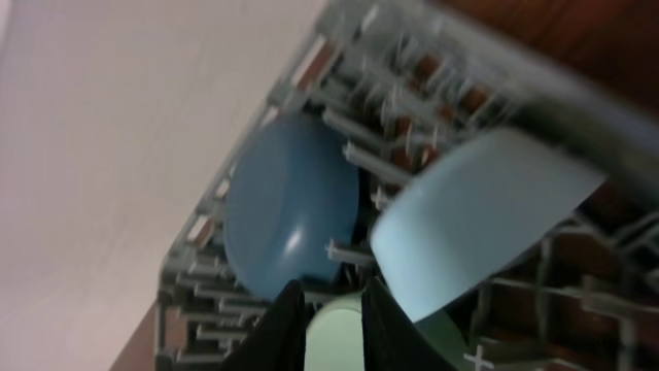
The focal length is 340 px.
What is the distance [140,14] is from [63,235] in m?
0.43

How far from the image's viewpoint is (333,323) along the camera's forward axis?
208 millimetres

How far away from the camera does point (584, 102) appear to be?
0.14m

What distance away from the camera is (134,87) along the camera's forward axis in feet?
1.57

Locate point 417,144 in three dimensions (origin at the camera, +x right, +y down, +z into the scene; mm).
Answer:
(84, -36, 307)

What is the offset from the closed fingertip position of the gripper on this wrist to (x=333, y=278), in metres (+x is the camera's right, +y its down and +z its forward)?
(0.006, 0.045, 0.188)

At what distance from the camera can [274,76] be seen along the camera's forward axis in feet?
1.75

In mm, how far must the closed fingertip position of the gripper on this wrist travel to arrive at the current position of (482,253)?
88

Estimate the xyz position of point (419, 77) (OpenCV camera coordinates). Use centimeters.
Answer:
(9.4, -10.7, 33.5)

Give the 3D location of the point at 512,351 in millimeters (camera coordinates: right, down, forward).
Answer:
(108, 98, 192)

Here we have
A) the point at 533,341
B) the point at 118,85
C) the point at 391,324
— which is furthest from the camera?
the point at 118,85

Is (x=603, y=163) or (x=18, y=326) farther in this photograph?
(x=18, y=326)

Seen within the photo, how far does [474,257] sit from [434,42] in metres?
0.22

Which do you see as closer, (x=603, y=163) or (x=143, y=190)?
(x=603, y=163)

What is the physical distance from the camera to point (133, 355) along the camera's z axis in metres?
0.80

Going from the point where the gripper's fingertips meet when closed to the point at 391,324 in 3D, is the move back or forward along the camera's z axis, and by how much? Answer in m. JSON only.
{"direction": "back", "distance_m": 0.028}

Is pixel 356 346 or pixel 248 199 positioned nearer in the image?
pixel 356 346

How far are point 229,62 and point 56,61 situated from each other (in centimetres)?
21.9

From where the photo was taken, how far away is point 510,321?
219 millimetres

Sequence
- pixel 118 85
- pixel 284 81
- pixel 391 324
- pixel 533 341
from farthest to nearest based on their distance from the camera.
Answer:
pixel 118 85, pixel 284 81, pixel 533 341, pixel 391 324

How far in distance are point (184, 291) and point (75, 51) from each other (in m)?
0.36

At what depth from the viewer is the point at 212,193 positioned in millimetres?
445

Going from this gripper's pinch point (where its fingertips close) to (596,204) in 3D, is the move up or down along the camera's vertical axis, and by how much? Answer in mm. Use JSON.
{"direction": "up", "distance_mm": 22}

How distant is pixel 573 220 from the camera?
20.1 centimetres

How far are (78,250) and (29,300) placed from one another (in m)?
0.17

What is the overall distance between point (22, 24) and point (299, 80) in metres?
0.34

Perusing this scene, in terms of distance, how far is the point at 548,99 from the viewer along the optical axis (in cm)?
14.9
